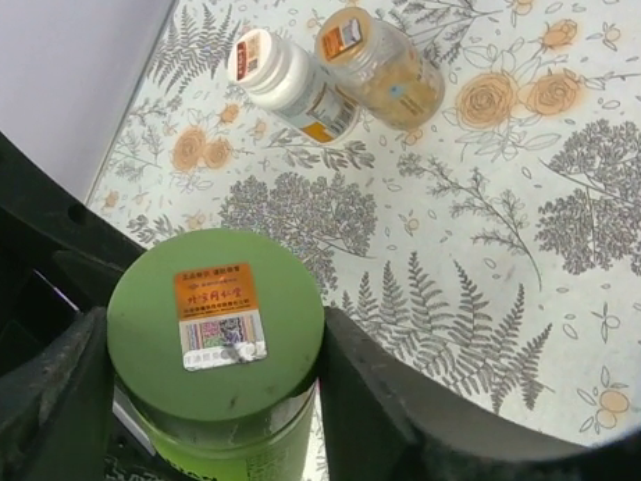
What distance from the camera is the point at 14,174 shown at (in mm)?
171

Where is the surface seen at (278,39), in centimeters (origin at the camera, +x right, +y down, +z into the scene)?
(-2.9, -13.2, 39.9)

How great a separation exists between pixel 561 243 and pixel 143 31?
50.8cm

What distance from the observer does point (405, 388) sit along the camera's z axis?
9.6cm

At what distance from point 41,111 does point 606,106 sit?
56.2 cm

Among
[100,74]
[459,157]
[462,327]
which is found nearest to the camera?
[462,327]

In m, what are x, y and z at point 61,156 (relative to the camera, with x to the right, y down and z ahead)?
(-0.314, -0.103, 0.692)

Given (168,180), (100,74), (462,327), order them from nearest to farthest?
(462,327) < (168,180) < (100,74)

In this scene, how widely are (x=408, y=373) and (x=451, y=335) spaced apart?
29.9cm

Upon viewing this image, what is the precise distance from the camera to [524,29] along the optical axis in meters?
0.416

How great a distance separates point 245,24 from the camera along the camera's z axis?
570 millimetres

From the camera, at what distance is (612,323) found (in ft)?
1.147

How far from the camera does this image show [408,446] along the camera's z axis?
0.078 m

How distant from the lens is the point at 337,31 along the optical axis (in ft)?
1.234

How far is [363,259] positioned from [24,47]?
452 millimetres

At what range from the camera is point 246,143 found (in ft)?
1.742

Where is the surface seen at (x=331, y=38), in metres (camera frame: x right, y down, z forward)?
(0.005, -0.124, 0.377)

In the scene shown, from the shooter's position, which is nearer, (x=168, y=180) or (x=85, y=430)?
(x=85, y=430)

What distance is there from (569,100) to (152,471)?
0.337 m

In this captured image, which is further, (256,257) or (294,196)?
(294,196)

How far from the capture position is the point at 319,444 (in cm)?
42.3

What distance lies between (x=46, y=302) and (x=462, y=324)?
26.8 cm

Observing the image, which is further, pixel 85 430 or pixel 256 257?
pixel 256 257
